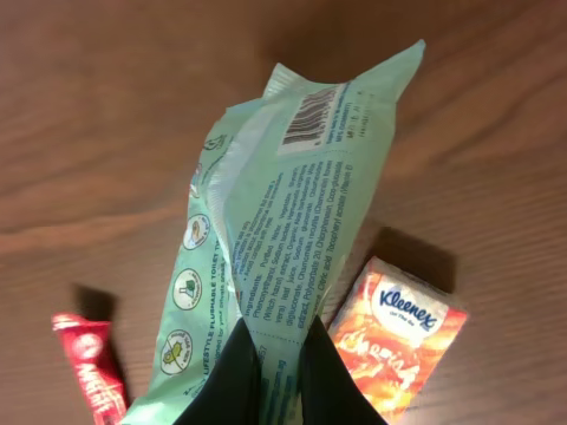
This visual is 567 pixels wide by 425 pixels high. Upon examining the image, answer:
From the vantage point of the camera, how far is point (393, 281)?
0.192m

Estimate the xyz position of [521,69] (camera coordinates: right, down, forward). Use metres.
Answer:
(0.114, -0.069, 0.184)

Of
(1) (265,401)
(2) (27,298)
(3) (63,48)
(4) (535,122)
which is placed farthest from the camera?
(2) (27,298)

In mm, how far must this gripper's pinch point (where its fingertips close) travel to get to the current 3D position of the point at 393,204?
135

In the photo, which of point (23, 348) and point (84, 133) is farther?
point (23, 348)

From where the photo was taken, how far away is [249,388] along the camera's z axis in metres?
0.064

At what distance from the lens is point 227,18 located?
7.79 inches

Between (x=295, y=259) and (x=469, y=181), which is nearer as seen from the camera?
(x=295, y=259)

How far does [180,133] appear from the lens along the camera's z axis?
0.711ft

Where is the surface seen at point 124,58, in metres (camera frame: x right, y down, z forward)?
(-0.089, -0.086, 0.211)

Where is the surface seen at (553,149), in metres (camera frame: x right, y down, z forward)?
(0.133, -0.031, 0.191)

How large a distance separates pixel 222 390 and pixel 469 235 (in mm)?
183

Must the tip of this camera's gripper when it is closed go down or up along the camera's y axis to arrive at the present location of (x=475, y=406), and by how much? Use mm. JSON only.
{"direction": "down", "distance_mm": 82}

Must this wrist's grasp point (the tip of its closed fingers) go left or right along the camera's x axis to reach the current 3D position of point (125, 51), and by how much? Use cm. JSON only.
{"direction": "left", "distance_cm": 8.5}

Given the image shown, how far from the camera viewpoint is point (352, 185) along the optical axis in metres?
0.093

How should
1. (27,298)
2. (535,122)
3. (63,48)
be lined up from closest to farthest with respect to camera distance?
(535,122) < (63,48) < (27,298)

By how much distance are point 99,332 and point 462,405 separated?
22.9 cm

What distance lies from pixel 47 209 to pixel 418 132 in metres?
0.229

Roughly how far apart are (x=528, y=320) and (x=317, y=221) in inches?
7.29

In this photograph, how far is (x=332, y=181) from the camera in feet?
0.307

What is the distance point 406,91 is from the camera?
194 millimetres

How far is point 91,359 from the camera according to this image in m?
0.243

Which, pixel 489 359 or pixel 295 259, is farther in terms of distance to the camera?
pixel 489 359

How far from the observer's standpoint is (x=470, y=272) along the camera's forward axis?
0.694 ft

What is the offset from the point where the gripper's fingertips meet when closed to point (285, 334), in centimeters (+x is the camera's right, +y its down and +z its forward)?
(0.3, -0.8, -1.3)

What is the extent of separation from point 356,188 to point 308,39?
130 mm

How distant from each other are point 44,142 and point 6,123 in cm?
2.8
